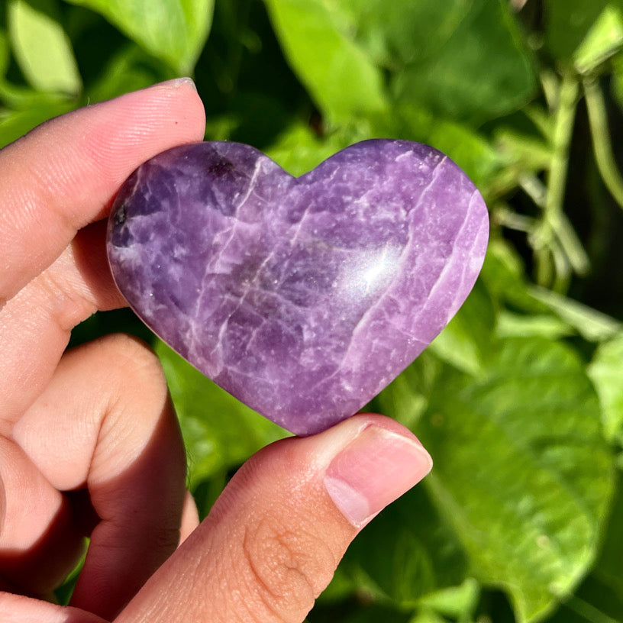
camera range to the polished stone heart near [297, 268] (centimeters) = 14.1
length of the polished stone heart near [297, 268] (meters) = 0.049
